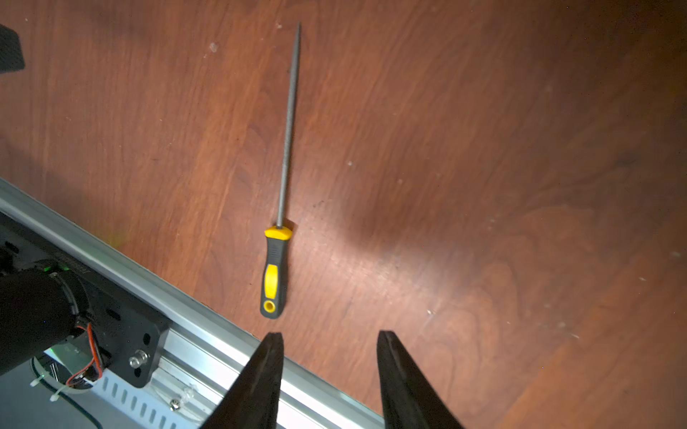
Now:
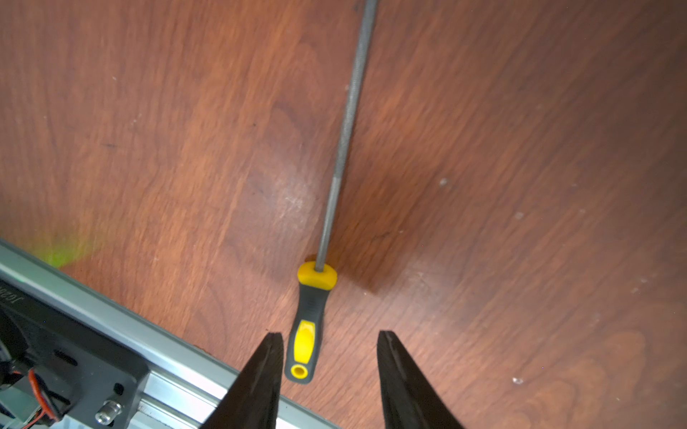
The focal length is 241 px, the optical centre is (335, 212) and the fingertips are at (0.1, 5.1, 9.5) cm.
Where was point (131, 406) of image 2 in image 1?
[154, 355]
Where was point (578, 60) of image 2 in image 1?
[410, 86]
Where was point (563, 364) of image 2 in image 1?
[460, 295]
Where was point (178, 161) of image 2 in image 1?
[194, 166]
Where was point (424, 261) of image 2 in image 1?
[348, 218]
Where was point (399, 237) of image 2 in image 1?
[329, 203]
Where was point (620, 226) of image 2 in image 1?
[464, 183]
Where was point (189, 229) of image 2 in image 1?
[199, 210]
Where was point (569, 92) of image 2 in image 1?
[409, 104]
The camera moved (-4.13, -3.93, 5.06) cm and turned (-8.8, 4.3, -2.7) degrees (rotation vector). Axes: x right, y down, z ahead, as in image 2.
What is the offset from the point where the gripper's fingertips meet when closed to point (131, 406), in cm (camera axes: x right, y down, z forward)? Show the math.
Same point in image 1: (154, 355)
Lens distortion: small
With the camera's turn undone = (154, 355) rotated by (8.8, -4.3, 2.7) degrees = (133, 307)
Parallax in y = 307 - 406 = -99 px
Pixels from centre = 307 - 212 = 95 px
Depth = (focal length * move down - pixels from centre * move ahead) / parallax = (241 * (-3.93) - 95 * 5.06) / (-99) = (-947.13 - 480.7) / (-99) = -1427.83 / (-99) = 14.4 cm
Right of the camera: about -12.2 cm
Down from the camera: about 10.9 cm
Offset = (right, down, depth) - fingertips = (-12.2, 10.9, 14.4) - (0.1, 5.1, 9.5) = (-12.3, 5.8, 4.9) cm
Between the fingers? no
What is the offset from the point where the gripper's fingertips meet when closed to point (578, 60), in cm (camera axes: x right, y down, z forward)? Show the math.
Same point in image 1: (410, 86)
Lens distortion: small
With the camera's turn undone = (410, 86) rotated by (8.8, -4.3, 2.7) degrees = (404, 42)
Parallax in x = 404 - 578 = -174 px
Pixels from centre = 404 - 335 = 69 px
Depth = (focal length * move right - pixels from centre * move ahead) / parallax = (241 * (-4.13) - 69 * 5.06) / (-174) = (-995.33 - 349.14) / (-174) = -1344.47 / (-174) = 7.7 cm
Right of the camera: about 7.8 cm
Down from the camera: about -4.5 cm
Offset = (right, down, depth) - fingertips = (7.8, -4.5, 7.7) - (0.1, 5.1, 9.5) = (7.7, -9.6, -1.8) cm
Between the fingers? no
